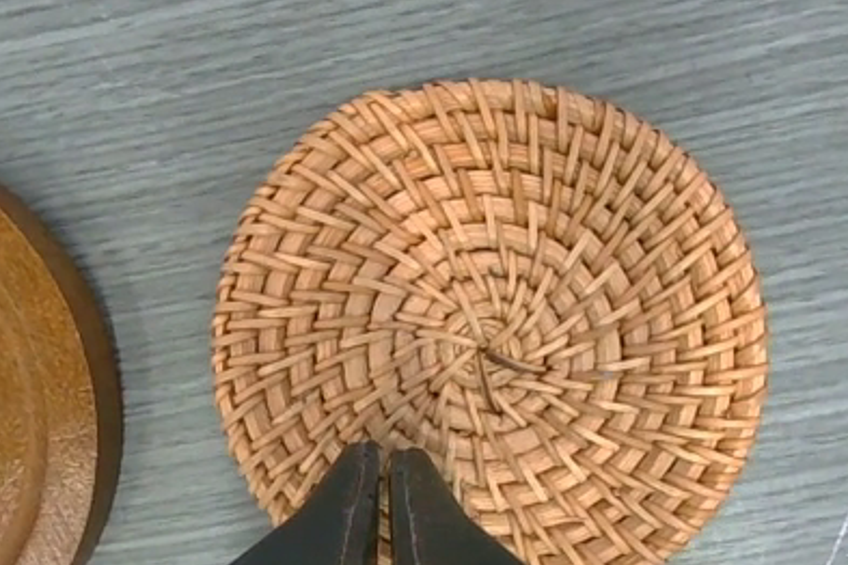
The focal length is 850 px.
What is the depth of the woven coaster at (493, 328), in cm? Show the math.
Real size ≈ 9.7 cm
Edges: (226, 260), (764, 385)
Apparent size = √((764 − 226)² + (385 − 260)²) = 552 px
Distance from the camera = focal length × real size / apparent size = 850 × 9.7 / 552 = 14.9 cm
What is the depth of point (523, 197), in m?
0.148
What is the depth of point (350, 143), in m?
0.149
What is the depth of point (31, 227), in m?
0.153
